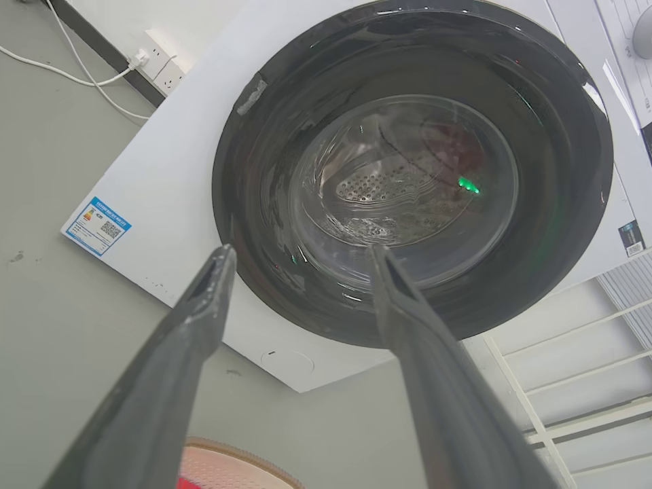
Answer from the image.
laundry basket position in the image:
(228, 465)
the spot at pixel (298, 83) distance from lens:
37.0 centimeters
